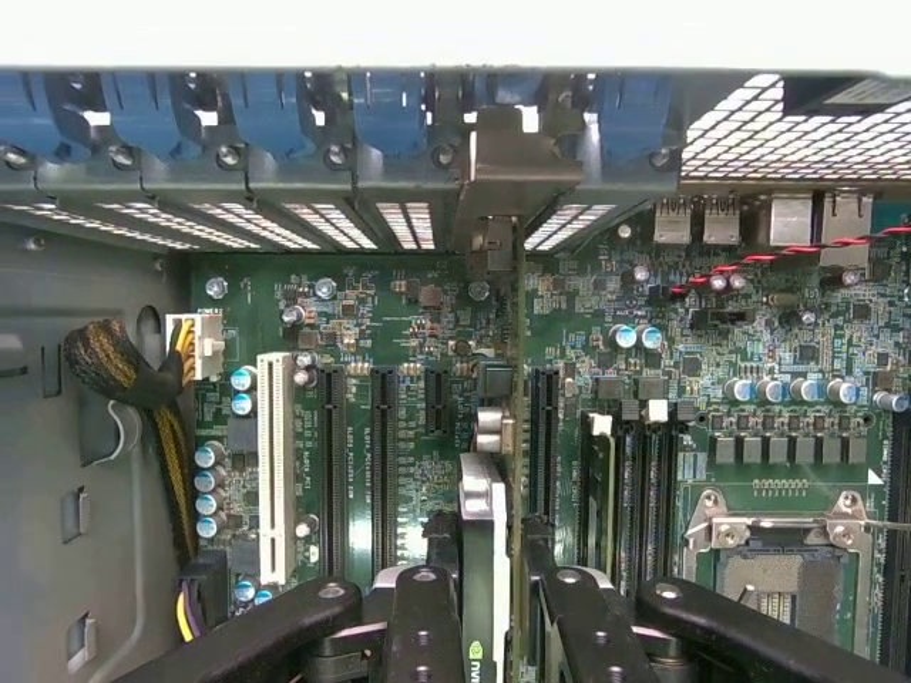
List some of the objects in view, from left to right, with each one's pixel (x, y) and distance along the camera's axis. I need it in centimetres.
- black yellow cable bundle: [101, 355]; 14.7 cm
- black yellow cable bundle: [188, 609]; 19.1 cm
- green motherboard: [705, 436]; 22.0 cm

